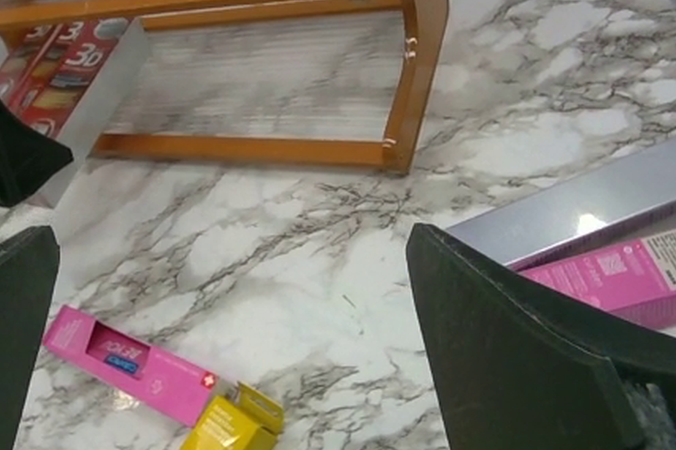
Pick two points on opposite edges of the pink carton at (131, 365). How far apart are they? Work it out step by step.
Actual size: about 3.6 cm
Edge pixels: (120, 388), (143, 343)
Size in the image = sqrt((143 - 120)^2 + (388 - 343)^2) = 51 px
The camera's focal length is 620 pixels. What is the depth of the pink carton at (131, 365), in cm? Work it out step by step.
Distance = focal length * actual size / size in the image = 620 * 3.6 / 51 = 43.8 cm
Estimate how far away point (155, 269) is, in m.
0.52
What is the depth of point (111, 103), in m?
0.62
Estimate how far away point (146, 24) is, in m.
0.71
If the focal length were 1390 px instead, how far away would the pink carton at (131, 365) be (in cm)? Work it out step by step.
Distance = focal length * actual size / size in the image = 1390 * 3.6 / 51 = 98.1 cm
